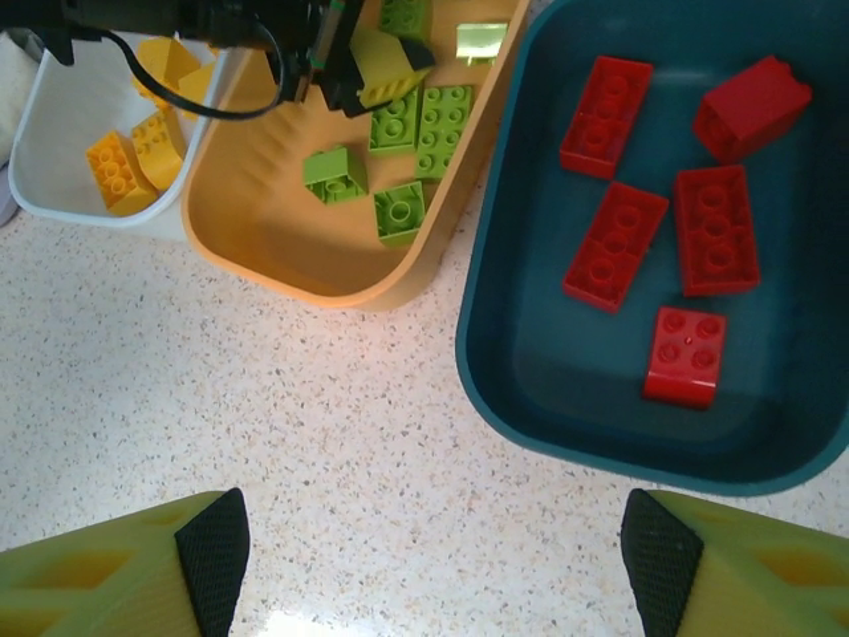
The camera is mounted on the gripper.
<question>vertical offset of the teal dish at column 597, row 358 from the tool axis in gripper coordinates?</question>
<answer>down by 7.2 cm</answer>
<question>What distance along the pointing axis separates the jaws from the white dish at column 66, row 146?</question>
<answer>~34.5 cm</answer>
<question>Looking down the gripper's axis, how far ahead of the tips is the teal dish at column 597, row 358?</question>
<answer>~18.1 cm</answer>
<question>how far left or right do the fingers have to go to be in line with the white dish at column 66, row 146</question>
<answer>left by 27.9 cm</answer>
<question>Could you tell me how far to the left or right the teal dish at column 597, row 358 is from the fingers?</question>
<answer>right by 9.2 cm</answer>
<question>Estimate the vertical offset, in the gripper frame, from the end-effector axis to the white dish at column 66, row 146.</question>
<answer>up by 2.0 cm</answer>
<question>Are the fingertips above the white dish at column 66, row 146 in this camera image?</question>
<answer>no</answer>
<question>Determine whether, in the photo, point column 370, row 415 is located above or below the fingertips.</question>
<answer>above</answer>
